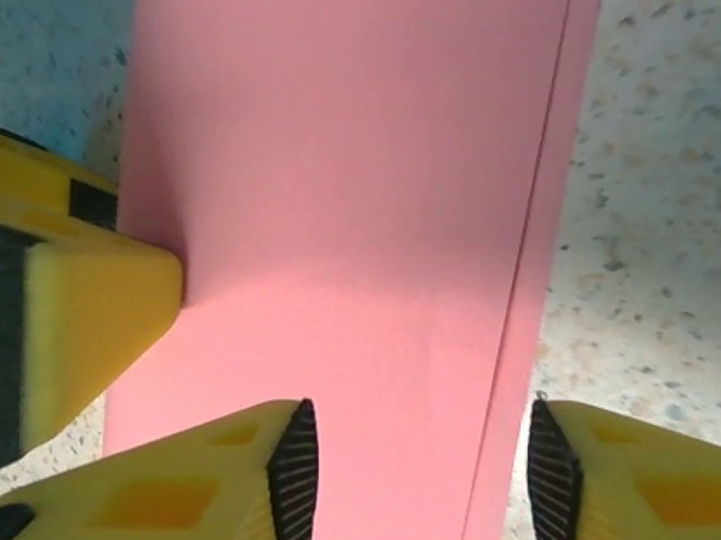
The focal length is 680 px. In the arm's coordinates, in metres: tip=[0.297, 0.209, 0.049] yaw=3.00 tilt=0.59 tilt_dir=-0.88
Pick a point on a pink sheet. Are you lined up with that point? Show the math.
Pink sheet: pixel (361, 4)
Going straight down, the gripper lands at: (519, 344)
Gap right in the picture: about -0.031 m
Gap up in the picture: about 0.065 m
Picture right, in the arm's axes = (cos(yaw), sin(yaw)) = (cos(3.00), sin(3.00)) = (-0.990, 0.141)
Picture up, in the arm's axes = (-sin(yaw), cos(yaw)) = (-0.141, -0.990)
Move = gap right * picture right + gap up * picture up = -0.031 * (-0.990, 0.141) + 0.065 * (-0.141, -0.990) = (0.022, -0.069) m
Target = tip + move = (0.297, 0.209) + (0.022, -0.069) = (0.319, 0.140) m
Distance to move = sqrt(0.022^2 + (-0.069)^2) = 0.072 m
Lined up (within 0.02 m)? 0.072 >= 0.02, so no
